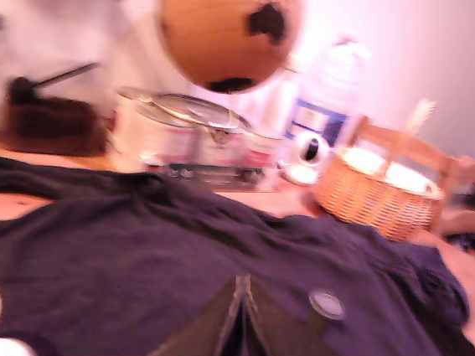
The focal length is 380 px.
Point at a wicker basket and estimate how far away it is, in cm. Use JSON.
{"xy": [361, 196], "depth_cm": 68.3}
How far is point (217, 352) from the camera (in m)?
0.080
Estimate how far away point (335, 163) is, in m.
0.734
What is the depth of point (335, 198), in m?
0.720
